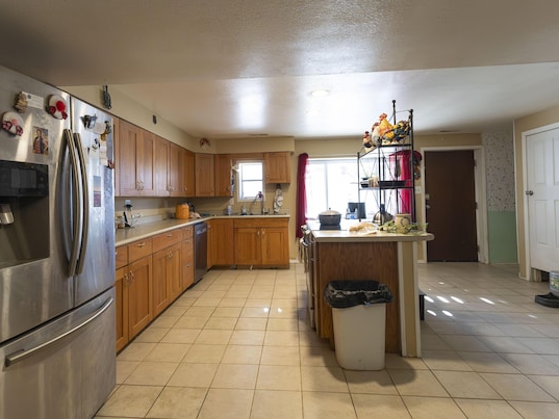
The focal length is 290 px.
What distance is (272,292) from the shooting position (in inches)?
147

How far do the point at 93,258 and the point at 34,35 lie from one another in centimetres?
118

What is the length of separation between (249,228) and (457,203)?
12.3ft

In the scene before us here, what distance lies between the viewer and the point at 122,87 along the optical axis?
110 inches

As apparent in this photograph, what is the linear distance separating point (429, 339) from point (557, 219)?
266 centimetres

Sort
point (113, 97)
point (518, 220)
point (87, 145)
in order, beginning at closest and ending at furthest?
point (87, 145), point (113, 97), point (518, 220)

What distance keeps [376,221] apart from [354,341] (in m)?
1.33

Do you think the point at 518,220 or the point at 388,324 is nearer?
the point at 388,324

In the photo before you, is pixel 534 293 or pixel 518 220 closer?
pixel 534 293

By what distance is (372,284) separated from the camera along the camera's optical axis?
219 centimetres

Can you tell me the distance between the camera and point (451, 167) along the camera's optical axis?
5353 millimetres

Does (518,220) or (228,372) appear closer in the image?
(228,372)

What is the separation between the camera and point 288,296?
357 centimetres

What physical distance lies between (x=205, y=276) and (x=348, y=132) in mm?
3342

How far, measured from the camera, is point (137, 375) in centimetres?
195

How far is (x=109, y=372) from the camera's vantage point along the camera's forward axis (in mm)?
1702

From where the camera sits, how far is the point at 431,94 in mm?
3213

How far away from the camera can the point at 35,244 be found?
1258mm

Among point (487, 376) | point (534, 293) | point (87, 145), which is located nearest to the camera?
point (87, 145)

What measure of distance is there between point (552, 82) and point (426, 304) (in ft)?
8.34

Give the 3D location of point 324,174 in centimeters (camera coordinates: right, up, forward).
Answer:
(84, 67, 557)

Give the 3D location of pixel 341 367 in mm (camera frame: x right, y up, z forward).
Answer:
(430, -1095, 2042)

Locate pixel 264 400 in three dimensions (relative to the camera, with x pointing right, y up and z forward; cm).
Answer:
(-9, -112, 171)
